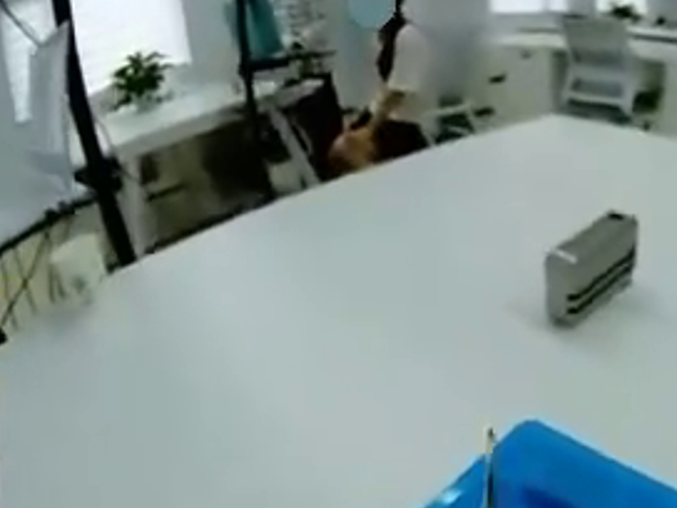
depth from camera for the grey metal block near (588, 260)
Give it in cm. 40.0
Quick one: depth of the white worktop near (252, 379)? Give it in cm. 44.6
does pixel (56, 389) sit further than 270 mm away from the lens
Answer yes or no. yes
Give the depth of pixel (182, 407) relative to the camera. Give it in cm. 43.0
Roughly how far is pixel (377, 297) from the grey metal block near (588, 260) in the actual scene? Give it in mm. 211
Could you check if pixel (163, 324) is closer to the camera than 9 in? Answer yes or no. no
